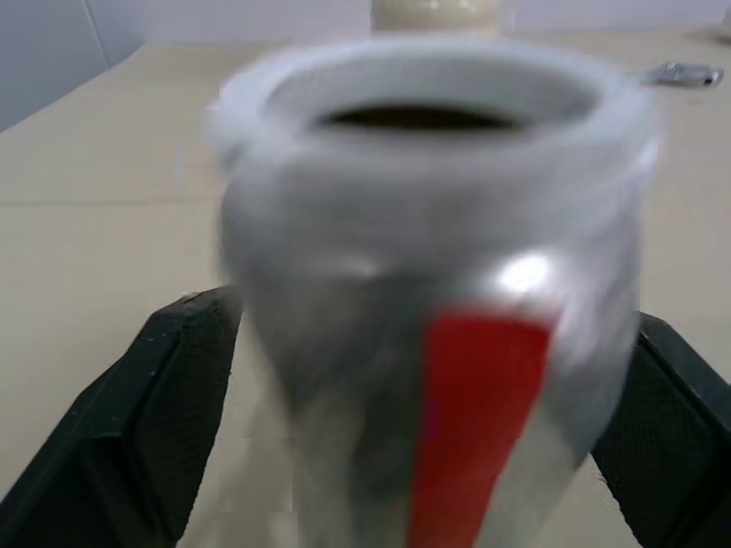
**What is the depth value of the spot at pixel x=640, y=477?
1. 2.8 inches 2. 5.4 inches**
1

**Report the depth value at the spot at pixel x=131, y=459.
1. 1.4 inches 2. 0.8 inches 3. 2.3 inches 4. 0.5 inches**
3

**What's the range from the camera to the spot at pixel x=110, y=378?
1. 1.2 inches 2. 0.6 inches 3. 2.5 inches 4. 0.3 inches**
3

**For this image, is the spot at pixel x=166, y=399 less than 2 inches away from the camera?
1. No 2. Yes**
1

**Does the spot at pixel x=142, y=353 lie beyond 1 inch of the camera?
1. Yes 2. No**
1

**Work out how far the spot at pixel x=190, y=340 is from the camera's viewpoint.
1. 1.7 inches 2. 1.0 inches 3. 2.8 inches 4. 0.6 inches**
3

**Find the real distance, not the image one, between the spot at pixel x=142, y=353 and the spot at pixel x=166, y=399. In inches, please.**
0.3 inches

